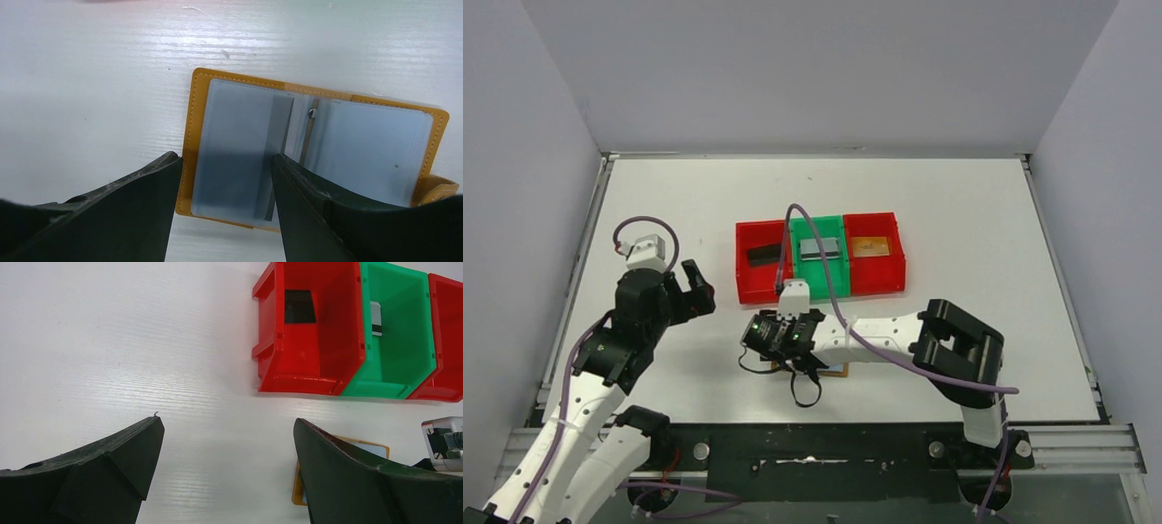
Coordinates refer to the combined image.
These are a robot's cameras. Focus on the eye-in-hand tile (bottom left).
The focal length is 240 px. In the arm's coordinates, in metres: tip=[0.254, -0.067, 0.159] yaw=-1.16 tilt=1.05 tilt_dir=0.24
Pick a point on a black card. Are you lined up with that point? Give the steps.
Black card: at (299, 306)
Where the gripper would land if lowered straight down: (196, 425)
Gap right in the image ≈ 0.148 m
Gap up in the image ≈ 0.177 m
Image right, in the arm's axes = (cos(yaw), sin(yaw)) = (cos(-1.16), sin(-1.16)) = (0.399, -0.917)
Image up, in the arm's axes = (-sin(yaw), cos(yaw)) = (0.917, 0.399)
Move = gap right × image right + gap up × image up = 0.148 × (0.399, -0.917) + 0.177 × (0.917, 0.399) = (0.221, -0.065) m
New position = tip + move = (0.254, -0.067) + (0.221, -0.065) = (0.475, -0.132) m
Length of the move = √(0.221² + (-0.065)²) = 0.230 m
Lined up (within 0.02 m)? 0.230 ≥ 0.02, so no
